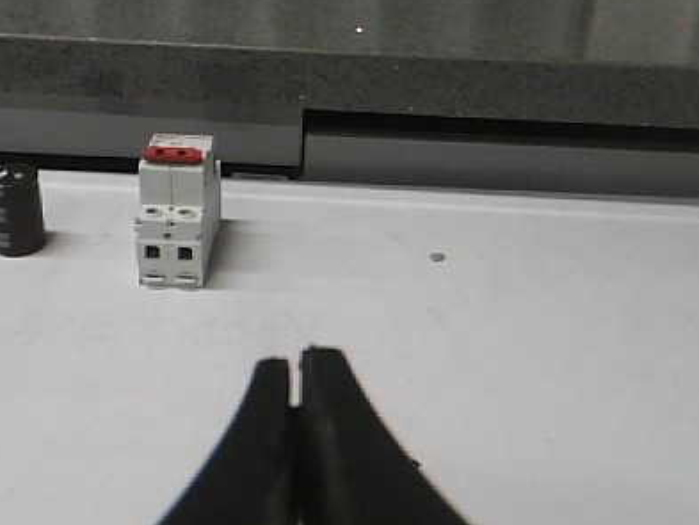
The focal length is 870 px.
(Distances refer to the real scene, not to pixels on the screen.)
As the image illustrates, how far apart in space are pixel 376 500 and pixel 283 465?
0.037 feet

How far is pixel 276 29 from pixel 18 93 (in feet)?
0.57

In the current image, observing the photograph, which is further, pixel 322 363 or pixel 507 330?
pixel 507 330

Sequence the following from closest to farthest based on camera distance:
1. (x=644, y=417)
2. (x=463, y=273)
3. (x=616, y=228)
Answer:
(x=644, y=417) < (x=463, y=273) < (x=616, y=228)

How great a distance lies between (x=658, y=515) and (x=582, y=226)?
0.23 meters

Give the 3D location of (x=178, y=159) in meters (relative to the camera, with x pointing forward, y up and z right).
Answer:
(0.450, 0.054, -0.089)

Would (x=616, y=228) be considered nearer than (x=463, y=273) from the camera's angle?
No

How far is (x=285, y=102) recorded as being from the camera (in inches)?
21.42

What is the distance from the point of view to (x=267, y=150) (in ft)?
1.92

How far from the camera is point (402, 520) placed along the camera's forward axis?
3.05 inches

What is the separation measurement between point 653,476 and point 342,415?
0.32 m

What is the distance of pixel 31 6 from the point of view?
585 millimetres

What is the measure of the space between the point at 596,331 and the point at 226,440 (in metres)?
0.40

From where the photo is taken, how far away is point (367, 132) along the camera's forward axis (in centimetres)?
58.4

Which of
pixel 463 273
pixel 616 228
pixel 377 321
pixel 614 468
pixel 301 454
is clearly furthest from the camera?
pixel 616 228

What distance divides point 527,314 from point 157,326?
192 mm

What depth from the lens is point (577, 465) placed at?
0.38m

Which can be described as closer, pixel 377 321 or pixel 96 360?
pixel 96 360

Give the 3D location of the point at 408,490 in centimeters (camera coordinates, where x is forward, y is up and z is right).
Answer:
(8.3, -2.1, 0.5)

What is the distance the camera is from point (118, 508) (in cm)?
34.3

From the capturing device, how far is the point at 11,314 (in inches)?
17.51

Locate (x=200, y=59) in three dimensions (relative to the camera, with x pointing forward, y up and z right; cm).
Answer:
(53.0, 12.5, -9.2)

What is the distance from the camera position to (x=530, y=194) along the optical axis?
0.59 m
